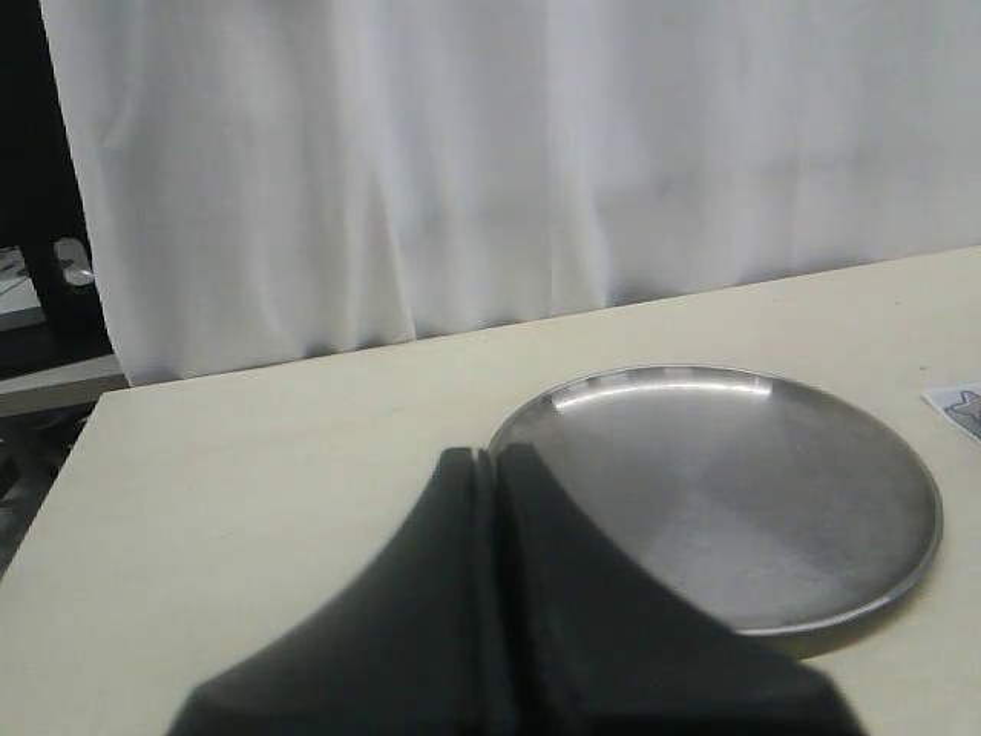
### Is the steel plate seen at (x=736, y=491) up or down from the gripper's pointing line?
down

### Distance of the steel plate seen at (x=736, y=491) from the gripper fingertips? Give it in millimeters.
354 millimeters

